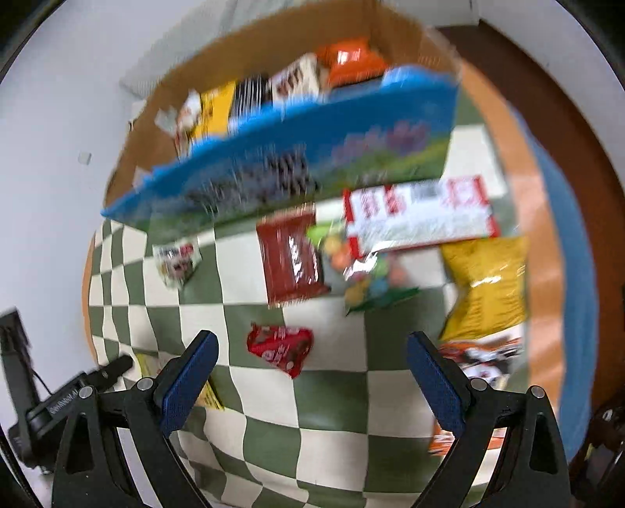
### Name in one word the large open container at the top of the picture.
Box

### Which object lies further away from the lens, the green-and-cream checked table at (332,395) or the yellow bag at (486,285)?
The green-and-cream checked table

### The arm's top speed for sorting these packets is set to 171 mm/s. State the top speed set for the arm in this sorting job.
The arm's top speed is set to 171 mm/s.

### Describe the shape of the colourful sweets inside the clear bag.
The colourful sweets are round like little balls.

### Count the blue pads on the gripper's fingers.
Two blue pads

### How far from the camera would you say the small red packet at (281,346) is? Don't use digits.
Nine inches

